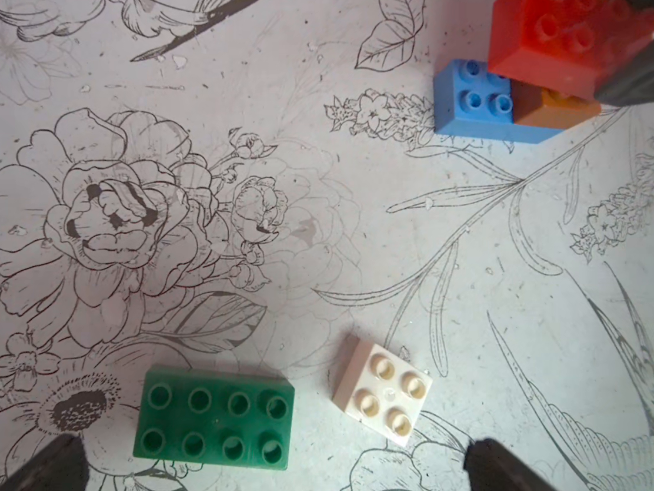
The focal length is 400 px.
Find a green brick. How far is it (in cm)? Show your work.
Position in the image: (215, 425)
Opposite edges: (140, 411), (291, 425)
Apparent size = sqrt((291 - 140)**2 + (425 - 411)**2) = 152 px
True size ~ 6.3 cm
Depth = focal length * true size / apparent size = 400 * 6.3 / 152 = 16.6 cm
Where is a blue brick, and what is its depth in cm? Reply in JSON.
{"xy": [474, 100], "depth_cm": 20.2}
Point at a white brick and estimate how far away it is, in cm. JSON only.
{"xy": [384, 397], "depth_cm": 17.7}
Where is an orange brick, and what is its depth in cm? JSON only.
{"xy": [555, 110], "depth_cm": 19.2}
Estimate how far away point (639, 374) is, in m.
0.216
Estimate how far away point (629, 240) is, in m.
0.227
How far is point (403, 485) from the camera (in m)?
0.191
